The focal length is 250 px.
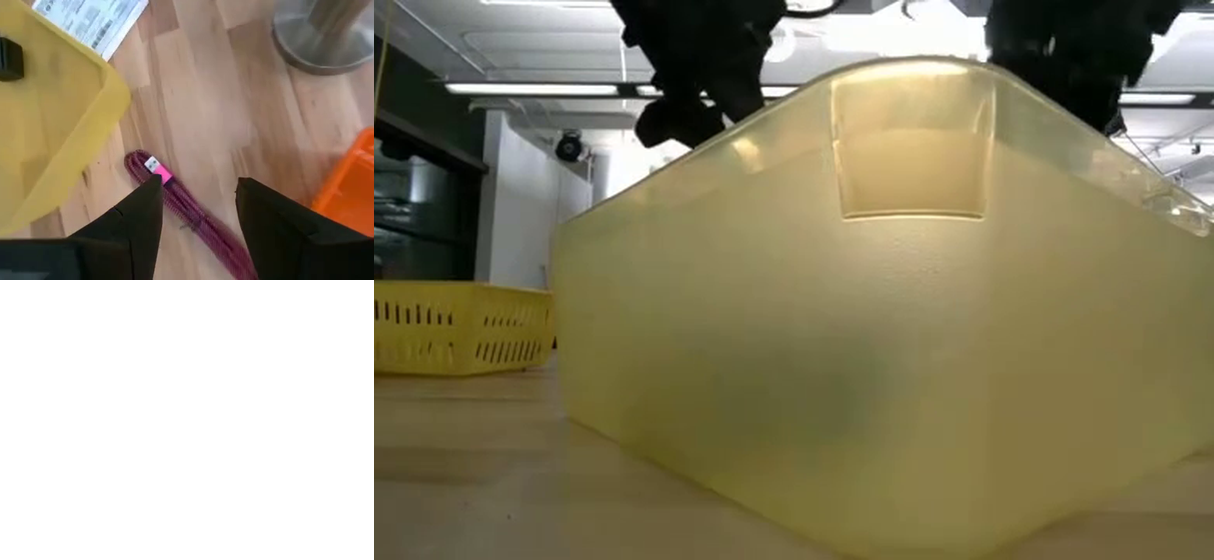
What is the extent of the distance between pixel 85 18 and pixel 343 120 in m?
0.281

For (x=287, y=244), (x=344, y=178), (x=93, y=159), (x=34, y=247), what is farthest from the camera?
(x=93, y=159)

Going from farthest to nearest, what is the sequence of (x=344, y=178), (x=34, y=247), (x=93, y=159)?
1. (x=93, y=159)
2. (x=344, y=178)
3. (x=34, y=247)

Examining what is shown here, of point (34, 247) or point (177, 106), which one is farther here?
point (177, 106)

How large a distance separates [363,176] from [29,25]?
39.8cm

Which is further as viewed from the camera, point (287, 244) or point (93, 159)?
point (93, 159)

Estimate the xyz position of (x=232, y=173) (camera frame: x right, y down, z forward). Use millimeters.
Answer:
(44, 32, 244)

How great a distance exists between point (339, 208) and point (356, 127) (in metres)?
0.073

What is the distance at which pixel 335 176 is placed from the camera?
184mm

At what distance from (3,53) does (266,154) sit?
30.3 cm

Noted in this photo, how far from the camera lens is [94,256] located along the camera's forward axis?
0.039 metres

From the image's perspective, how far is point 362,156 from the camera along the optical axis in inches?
8.38

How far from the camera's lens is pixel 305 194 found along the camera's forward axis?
0.757 ft

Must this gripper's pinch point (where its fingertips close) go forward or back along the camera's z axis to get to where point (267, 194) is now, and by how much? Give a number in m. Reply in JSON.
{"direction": "back", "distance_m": 0.025}

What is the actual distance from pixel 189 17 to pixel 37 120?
21.1cm

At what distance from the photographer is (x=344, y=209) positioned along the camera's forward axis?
22.2 cm

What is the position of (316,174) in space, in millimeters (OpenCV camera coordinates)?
(117, 31, 230)

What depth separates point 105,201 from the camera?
0.266 metres

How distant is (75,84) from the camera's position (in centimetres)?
28.6

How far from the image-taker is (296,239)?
6.1 cm

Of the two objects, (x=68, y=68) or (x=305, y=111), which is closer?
(x=305, y=111)

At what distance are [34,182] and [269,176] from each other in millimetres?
256

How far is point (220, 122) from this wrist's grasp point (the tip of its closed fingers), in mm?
149

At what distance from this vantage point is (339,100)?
232 millimetres

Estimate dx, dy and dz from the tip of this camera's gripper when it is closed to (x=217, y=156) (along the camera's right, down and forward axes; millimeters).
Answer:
(23, -3, 139)

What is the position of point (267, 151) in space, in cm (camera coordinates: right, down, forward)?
(7.5, 1.1, 24.0)

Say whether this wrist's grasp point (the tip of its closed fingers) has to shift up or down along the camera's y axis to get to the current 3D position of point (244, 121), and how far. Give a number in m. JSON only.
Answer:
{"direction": "up", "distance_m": 0.037}
